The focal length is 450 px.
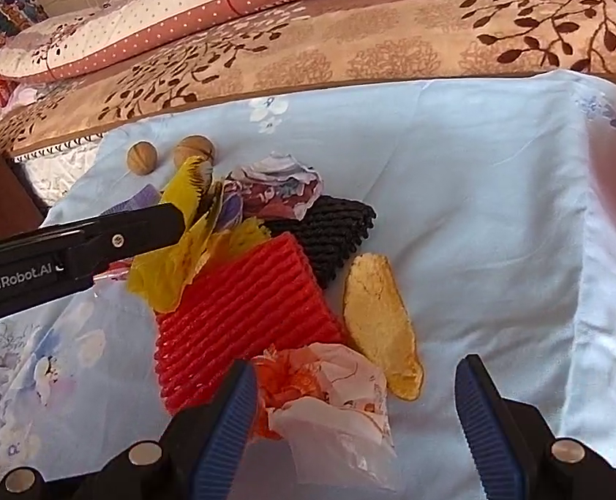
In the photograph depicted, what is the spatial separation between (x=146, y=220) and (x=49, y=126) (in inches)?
33.23

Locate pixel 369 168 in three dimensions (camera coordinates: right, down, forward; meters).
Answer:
(0.042, -0.057, 0.308)

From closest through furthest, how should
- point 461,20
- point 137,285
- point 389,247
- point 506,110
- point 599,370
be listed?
point 599,370
point 137,285
point 389,247
point 506,110
point 461,20

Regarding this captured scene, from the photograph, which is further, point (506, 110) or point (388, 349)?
point (506, 110)

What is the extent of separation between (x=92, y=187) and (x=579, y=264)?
0.454m

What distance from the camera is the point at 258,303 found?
0.198 metres

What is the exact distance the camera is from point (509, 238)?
21.8 cm

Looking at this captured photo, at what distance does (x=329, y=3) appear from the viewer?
2.039 ft

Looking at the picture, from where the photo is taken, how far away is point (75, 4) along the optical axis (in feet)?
4.822

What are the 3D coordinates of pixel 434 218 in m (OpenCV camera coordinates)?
(0.071, -0.018, 0.248)

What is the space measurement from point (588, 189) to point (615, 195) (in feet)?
0.092

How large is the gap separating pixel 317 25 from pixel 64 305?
477 mm

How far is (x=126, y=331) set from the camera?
271mm

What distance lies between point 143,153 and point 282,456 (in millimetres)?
336

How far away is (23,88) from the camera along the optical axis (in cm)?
113.0

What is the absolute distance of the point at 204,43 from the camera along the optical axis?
0.689 m

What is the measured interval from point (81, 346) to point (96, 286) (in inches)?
2.27

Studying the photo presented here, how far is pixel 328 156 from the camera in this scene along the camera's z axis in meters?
0.334

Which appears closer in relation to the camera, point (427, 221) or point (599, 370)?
point (599, 370)

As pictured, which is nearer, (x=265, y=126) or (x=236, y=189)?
(x=236, y=189)

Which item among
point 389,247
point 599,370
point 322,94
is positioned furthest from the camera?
point 322,94

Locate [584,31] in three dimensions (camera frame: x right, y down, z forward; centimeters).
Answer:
(27.0, -22.4, 35.1)

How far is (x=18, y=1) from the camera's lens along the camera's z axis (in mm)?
1174
